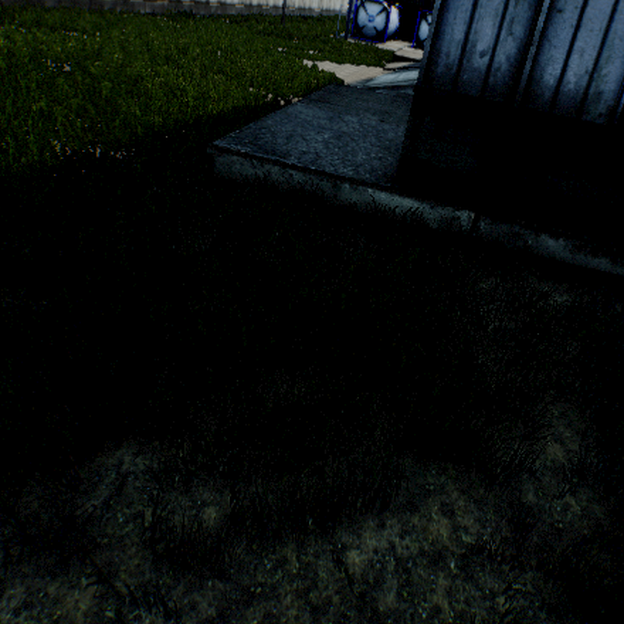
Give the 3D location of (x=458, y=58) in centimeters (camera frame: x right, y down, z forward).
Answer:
(212, -365, 591)

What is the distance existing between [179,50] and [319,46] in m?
11.2

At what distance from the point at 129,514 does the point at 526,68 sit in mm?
6655

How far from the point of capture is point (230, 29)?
24.8m

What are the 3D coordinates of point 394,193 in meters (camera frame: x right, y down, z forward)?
(1.33, -1.88, 6.82)

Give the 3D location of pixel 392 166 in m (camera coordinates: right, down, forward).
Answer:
(1.45, -2.60, 7.67)

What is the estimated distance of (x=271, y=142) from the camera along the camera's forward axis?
7.85 m

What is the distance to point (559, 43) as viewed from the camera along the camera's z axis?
5.49m

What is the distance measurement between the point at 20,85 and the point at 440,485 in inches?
442

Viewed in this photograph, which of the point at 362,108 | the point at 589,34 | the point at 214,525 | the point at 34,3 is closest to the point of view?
the point at 214,525

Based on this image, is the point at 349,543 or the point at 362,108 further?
the point at 362,108

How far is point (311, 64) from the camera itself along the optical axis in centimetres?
2041

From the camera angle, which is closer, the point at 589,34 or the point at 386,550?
the point at 386,550

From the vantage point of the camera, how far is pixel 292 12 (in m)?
44.4

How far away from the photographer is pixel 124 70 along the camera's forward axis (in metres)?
12.6

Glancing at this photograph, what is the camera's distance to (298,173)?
280 inches

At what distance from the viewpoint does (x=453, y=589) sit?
3.08 meters

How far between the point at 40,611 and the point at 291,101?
12.6m

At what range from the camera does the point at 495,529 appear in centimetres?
340

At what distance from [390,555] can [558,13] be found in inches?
263

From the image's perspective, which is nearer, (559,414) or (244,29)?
(559,414)

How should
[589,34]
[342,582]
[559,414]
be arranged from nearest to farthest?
[342,582]
[559,414]
[589,34]

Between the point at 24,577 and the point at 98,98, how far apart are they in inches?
393
